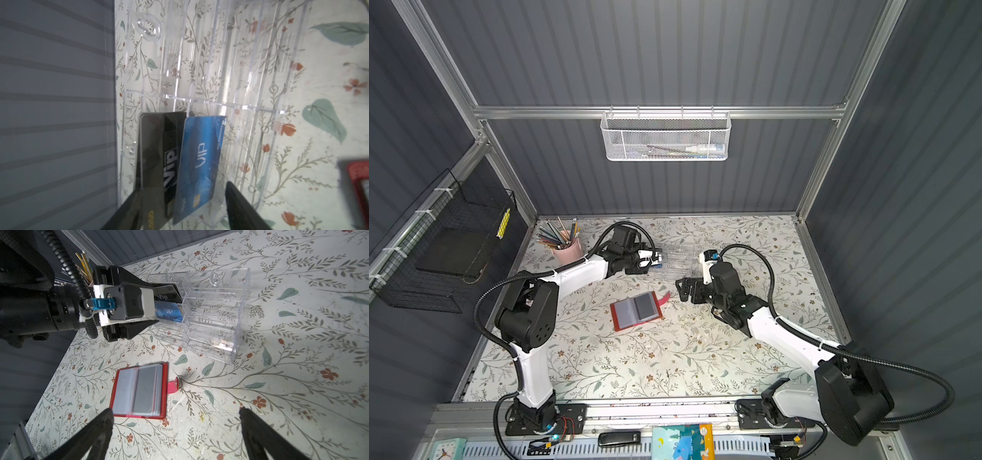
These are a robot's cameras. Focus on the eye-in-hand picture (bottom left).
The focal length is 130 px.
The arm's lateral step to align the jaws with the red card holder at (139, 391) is 3.4 inches to the left.
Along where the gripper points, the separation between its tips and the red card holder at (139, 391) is 5.6 inches.
